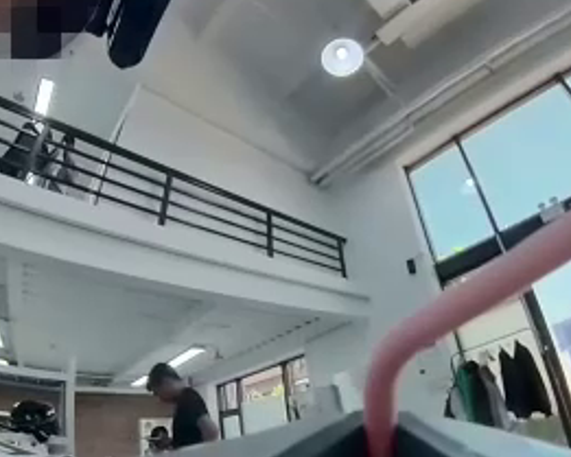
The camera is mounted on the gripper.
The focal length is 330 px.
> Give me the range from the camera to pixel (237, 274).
approx. 3.4 m
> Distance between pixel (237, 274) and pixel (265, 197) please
approx. 1.4 m
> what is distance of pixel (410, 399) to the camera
approx. 3.3 m
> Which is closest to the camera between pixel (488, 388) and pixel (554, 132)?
pixel (488, 388)
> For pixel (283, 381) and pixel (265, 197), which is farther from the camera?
pixel (283, 381)
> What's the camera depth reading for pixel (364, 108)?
approx. 5.4 m
